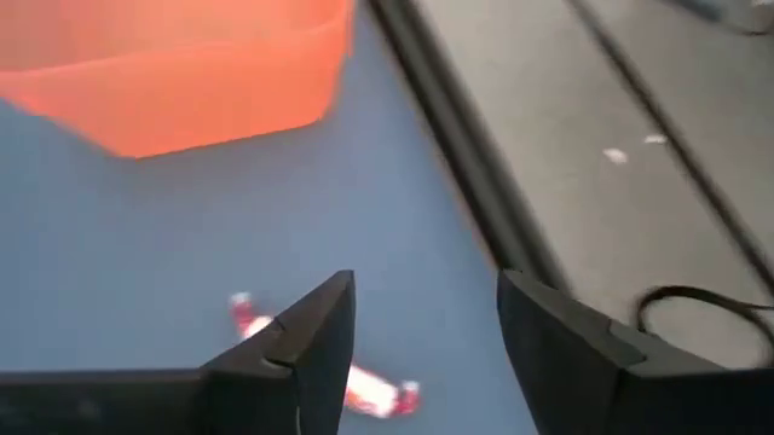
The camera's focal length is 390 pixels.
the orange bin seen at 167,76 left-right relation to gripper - left
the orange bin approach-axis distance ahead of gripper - 4.2 centimeters
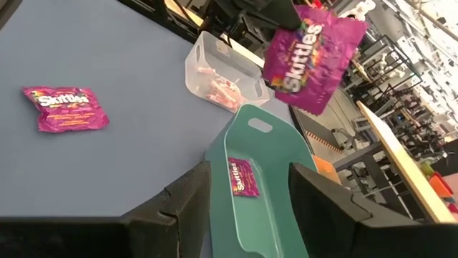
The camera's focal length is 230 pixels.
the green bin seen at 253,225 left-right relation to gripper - right
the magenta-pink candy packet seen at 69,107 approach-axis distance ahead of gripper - 19.1 centimeters
